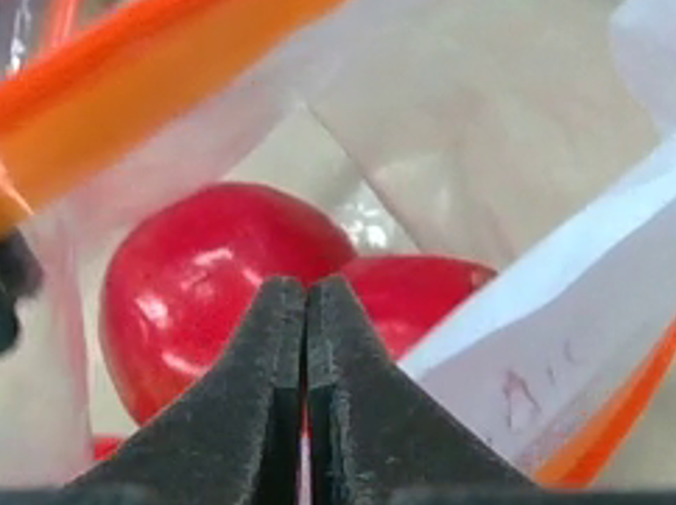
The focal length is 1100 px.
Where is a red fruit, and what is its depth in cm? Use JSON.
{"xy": [194, 266], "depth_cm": 28.1}
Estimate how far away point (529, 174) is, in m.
0.324
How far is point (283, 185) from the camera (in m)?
0.366
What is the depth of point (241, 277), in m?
0.276
